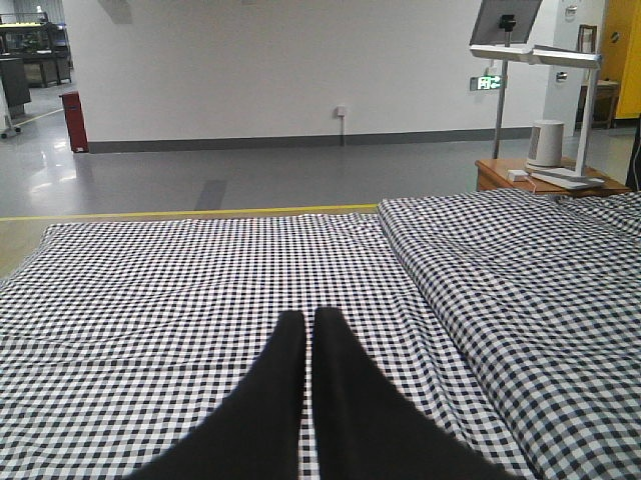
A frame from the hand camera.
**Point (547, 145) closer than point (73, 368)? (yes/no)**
no

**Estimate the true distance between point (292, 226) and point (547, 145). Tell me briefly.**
The actual distance between point (292, 226) and point (547, 145) is close to 44 inches.

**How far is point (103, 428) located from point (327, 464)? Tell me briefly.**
A straight line from point (103, 428) to point (327, 464) would be 30 inches long.

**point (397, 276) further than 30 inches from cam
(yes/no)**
yes

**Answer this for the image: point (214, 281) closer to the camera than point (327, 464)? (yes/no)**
no

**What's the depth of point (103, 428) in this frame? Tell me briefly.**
The distance from the camera to point (103, 428) is 29 inches.

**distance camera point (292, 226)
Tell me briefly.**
The distance from the camera to point (292, 226) is 58 inches.

